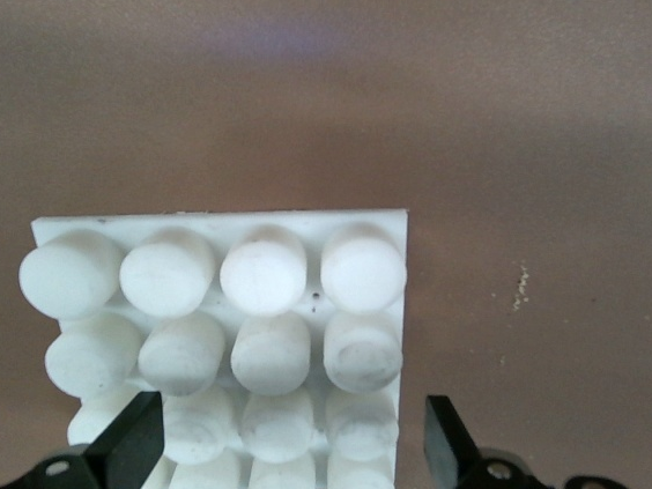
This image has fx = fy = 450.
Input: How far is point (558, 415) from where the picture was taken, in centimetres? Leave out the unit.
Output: 18.9
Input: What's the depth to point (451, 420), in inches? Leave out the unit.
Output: 5.1
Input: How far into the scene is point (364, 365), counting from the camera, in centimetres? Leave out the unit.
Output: 15.1
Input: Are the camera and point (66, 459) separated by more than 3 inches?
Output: Yes.
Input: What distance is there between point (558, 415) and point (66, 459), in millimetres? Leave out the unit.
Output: 182
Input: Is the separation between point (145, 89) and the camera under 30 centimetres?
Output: Yes.
